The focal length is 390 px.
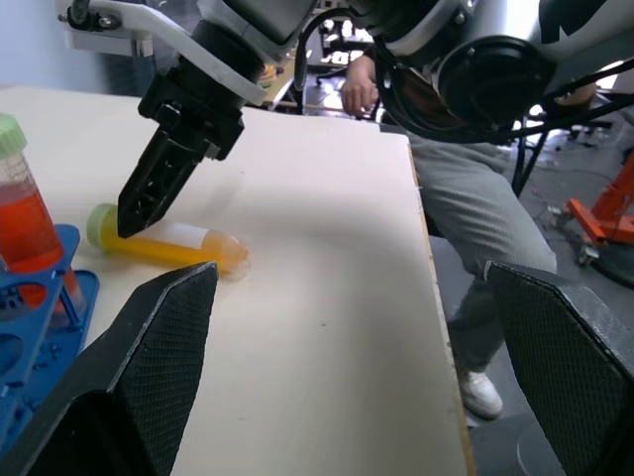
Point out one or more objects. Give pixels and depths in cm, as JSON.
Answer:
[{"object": "person", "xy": [467, 198], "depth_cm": 85.5}]

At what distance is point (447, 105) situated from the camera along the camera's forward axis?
0.250 m

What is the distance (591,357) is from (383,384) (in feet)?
0.547

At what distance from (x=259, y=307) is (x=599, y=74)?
10.05 inches

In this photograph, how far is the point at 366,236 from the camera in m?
0.335

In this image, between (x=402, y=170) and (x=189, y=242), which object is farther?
(x=402, y=170)

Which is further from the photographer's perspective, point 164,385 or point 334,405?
point 334,405

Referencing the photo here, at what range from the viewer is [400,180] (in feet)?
1.406

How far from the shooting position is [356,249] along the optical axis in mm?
318

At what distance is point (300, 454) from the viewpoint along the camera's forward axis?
7.18 inches

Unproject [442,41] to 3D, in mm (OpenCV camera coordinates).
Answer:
(76, -120, 234)

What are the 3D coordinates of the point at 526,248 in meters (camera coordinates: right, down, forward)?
(0.448, 0.020, 0.826)

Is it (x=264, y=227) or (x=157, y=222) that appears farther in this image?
(x=264, y=227)

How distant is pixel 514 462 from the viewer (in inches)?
12.76

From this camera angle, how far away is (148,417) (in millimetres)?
64

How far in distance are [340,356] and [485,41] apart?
0.200 metres

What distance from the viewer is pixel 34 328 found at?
17.3 cm
